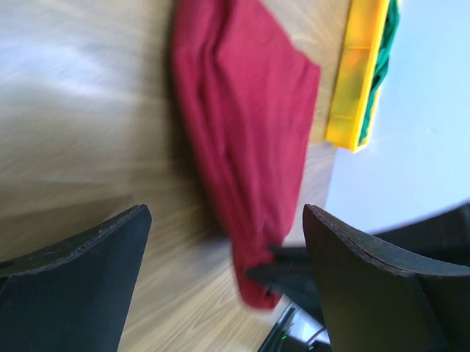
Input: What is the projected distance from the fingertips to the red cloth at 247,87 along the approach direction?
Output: Approximately 99 millimeters.
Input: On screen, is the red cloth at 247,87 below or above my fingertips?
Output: Above.
